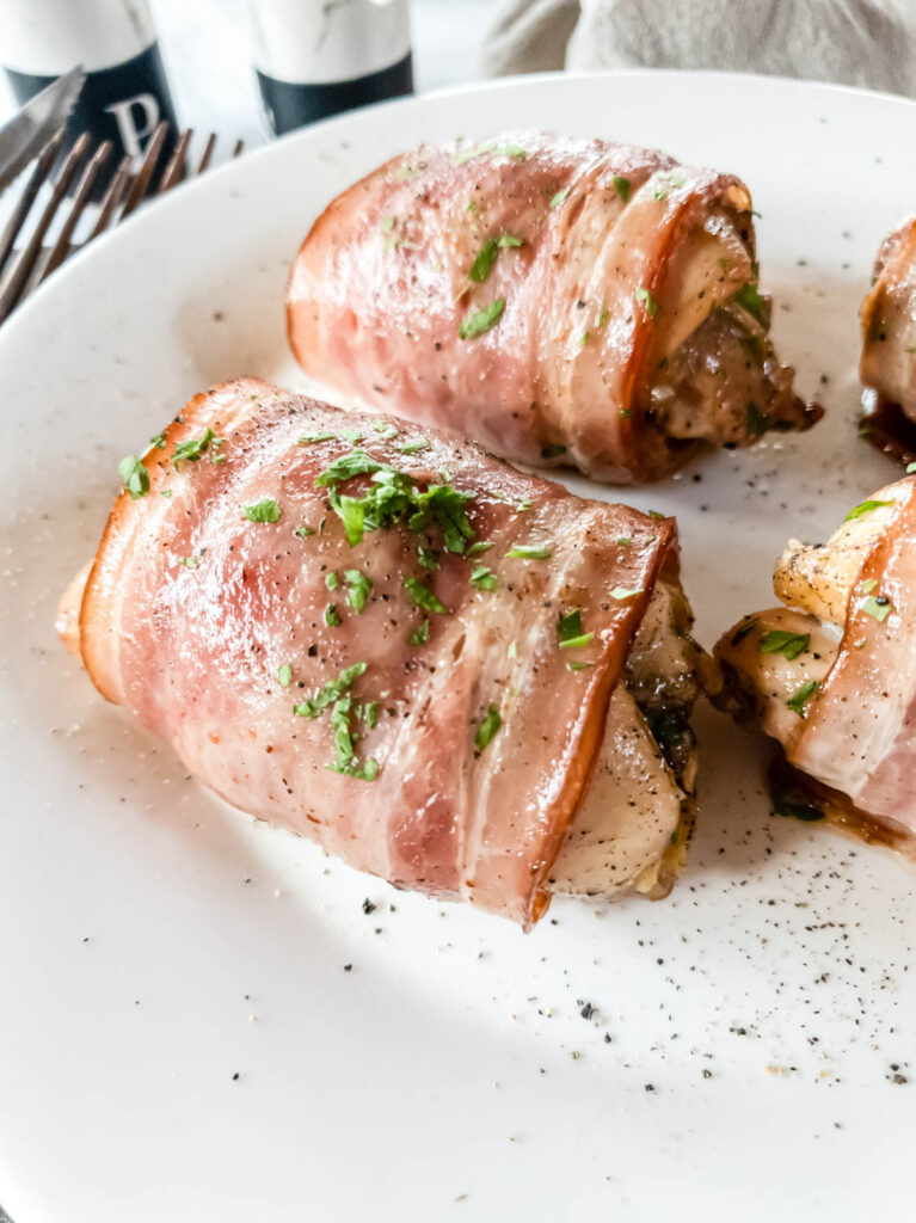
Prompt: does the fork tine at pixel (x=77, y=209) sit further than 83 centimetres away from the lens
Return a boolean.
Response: False

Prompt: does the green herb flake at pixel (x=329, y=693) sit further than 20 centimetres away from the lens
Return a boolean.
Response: True

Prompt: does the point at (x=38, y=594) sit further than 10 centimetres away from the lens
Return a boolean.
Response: True

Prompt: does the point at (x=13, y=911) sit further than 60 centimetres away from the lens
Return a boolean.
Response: False

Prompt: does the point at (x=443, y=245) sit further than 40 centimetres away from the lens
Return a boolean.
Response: False

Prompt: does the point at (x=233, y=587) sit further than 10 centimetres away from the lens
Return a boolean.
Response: True

